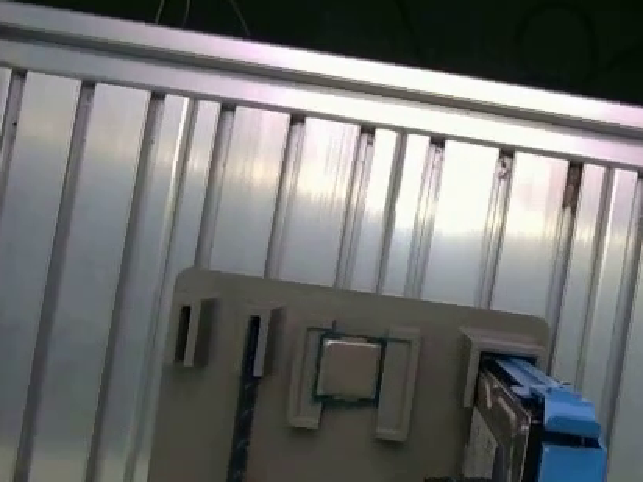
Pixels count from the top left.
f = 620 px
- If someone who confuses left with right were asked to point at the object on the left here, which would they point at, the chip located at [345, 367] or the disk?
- The disk
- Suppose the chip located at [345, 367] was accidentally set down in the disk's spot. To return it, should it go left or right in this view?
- Left
